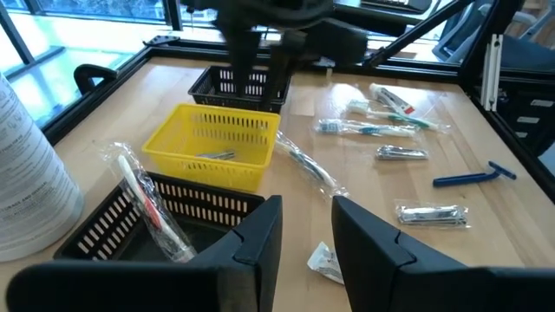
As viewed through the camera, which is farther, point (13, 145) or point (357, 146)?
point (357, 146)

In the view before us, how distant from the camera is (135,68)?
59.5 centimetres

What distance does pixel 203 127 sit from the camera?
0.421 m

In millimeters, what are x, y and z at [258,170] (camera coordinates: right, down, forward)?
(-24, 13, 322)

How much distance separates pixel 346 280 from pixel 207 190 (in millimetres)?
225

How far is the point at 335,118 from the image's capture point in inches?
19.78

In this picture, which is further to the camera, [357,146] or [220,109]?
[357,146]

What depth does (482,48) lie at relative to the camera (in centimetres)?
56.6

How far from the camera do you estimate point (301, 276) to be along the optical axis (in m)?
0.284

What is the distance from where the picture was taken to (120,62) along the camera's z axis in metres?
0.585

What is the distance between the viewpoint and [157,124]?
46.3 centimetres

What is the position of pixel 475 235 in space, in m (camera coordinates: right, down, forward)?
(0.233, 0.091, 0.331)

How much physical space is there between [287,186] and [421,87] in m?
0.427

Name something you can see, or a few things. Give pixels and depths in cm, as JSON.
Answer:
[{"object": "wrapped toothbrush", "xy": [148, 204], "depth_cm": 27.8}, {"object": "black basket", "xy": [130, 226], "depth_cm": 30.1}]

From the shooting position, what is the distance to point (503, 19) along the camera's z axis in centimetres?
52.7

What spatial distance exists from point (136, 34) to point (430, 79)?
3.375 m

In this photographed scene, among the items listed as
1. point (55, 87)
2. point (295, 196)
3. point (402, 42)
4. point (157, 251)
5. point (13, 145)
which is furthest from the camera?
point (55, 87)

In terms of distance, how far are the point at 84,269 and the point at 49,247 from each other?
0.345 meters
